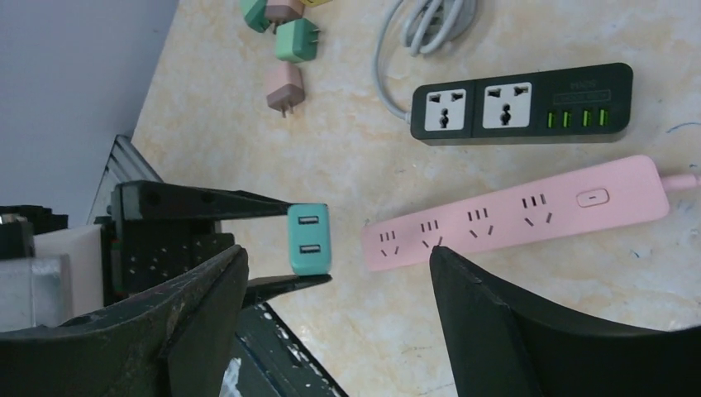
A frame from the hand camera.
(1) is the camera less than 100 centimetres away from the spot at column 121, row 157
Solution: Yes.
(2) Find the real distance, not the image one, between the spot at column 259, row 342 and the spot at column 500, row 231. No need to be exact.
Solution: 33 centimetres.
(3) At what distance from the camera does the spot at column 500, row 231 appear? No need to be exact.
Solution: 28 centimetres.
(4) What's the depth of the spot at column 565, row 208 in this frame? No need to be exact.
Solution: 25 centimetres.
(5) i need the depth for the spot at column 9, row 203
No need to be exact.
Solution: 63 centimetres.
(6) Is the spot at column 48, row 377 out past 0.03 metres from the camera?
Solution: Yes.
